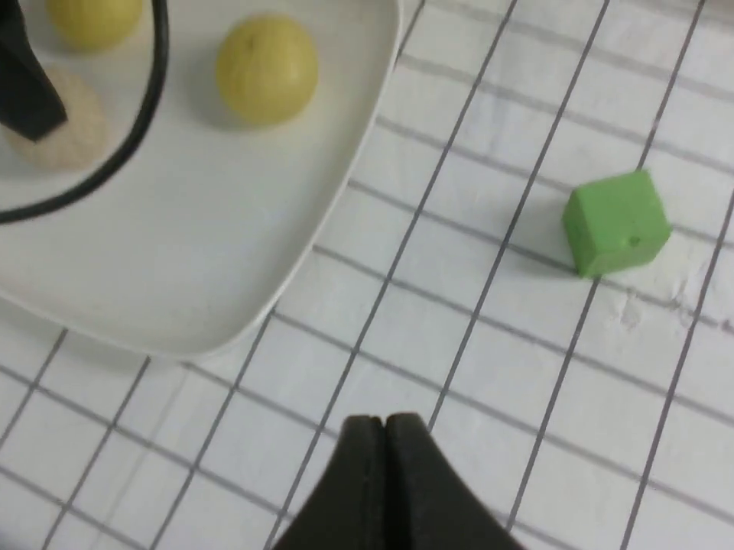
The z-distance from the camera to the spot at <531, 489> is 0.32 meters.
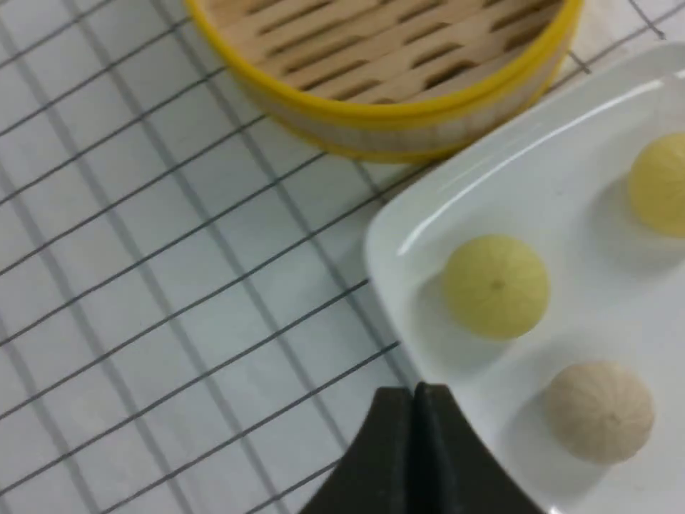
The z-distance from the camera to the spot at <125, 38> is 0.45 meters.
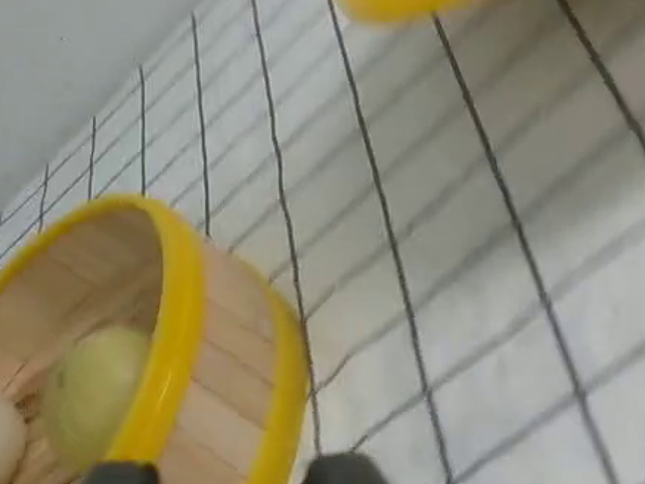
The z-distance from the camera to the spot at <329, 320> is 0.51 meters.
